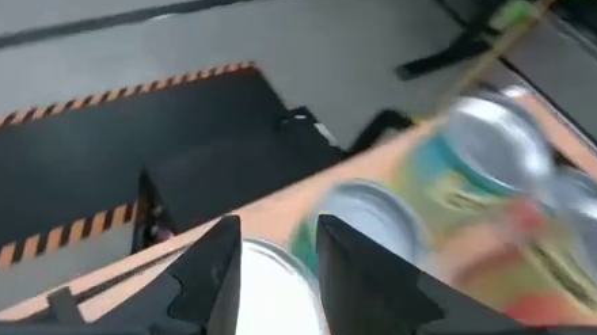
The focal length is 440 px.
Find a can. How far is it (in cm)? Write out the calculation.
Location: (478, 164)
Endpoints: (443, 120), (497, 208)
Apparent size = √((497 - 443)² + (208 - 120)²) = 103 px
True size ≈ 6.1 cm
Depth = focal length × true size / apparent size = 440 × 6.1 / 103 = 26.1 cm
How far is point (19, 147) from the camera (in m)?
1.372
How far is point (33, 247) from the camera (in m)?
1.217
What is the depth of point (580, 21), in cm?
284.6
